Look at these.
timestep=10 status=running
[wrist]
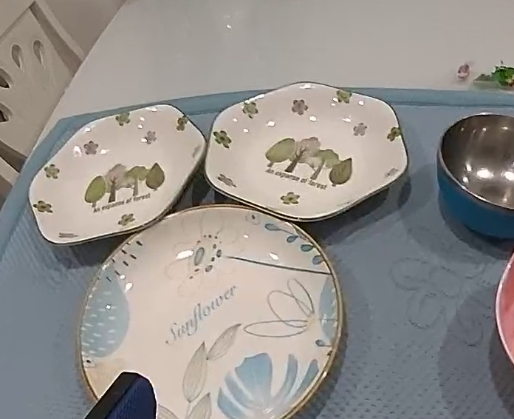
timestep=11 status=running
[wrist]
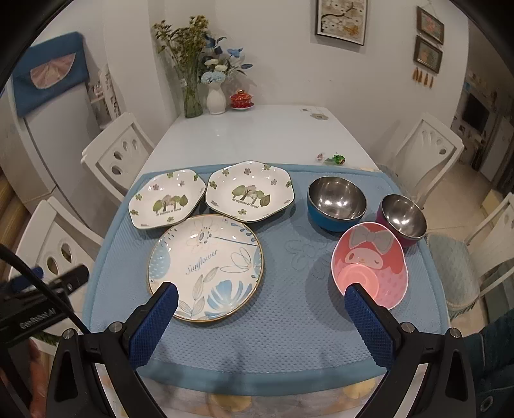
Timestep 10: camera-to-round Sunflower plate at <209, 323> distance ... 33.7 cm
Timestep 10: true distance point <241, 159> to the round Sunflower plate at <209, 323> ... 17.5 cm
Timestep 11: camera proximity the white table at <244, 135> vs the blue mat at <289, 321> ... the blue mat
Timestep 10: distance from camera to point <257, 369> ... 30.9 cm
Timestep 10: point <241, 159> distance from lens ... 44.8 cm
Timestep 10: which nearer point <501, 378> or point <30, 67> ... point <501, 378>
